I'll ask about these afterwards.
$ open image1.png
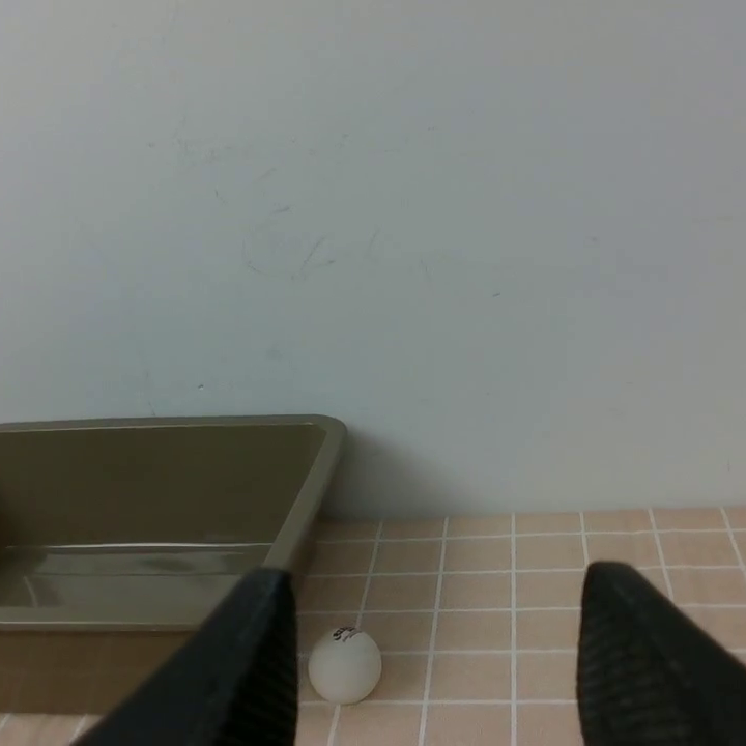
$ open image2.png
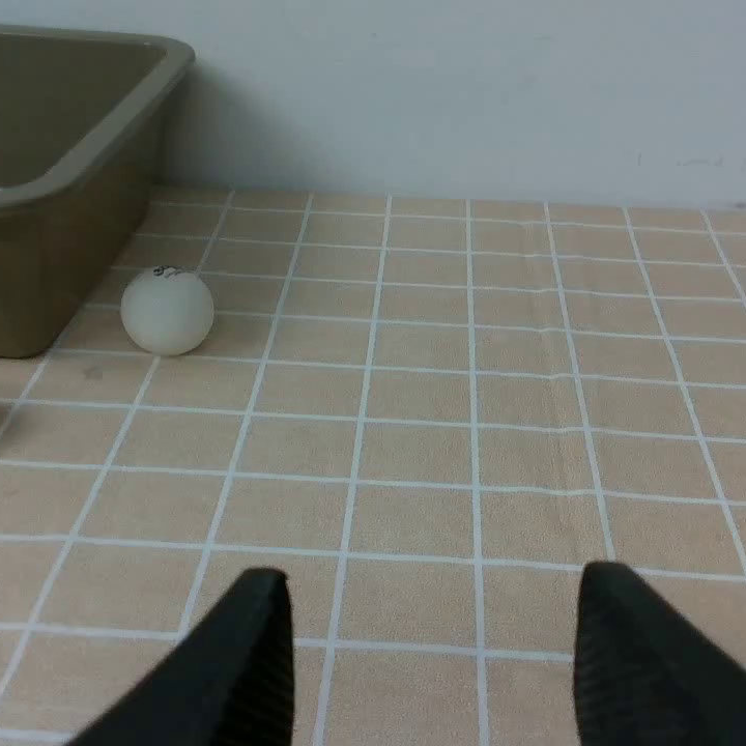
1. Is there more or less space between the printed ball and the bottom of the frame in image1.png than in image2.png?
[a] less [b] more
[a]
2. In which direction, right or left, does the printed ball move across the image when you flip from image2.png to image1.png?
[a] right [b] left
[a]
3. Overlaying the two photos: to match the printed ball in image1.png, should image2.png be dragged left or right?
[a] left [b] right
[b]
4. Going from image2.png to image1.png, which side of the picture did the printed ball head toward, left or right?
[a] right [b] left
[a]
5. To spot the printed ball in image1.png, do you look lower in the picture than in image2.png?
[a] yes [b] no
[a]
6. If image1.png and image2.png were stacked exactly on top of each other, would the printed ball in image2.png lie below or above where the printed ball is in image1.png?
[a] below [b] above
[b]
